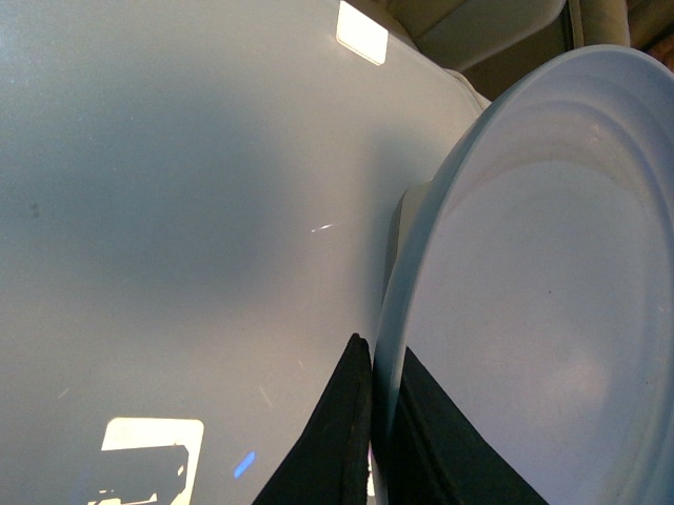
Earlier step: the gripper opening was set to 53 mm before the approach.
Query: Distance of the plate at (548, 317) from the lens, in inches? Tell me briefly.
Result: It's 5.8 inches away.
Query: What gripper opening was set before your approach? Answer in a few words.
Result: 53 mm.
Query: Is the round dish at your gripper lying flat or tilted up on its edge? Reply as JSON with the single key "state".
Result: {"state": "tilted up on its edge"}
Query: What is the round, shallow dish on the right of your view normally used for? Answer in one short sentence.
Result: It is normally used for serving or holding food.
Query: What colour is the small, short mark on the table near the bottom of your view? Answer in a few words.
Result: Bright blue.
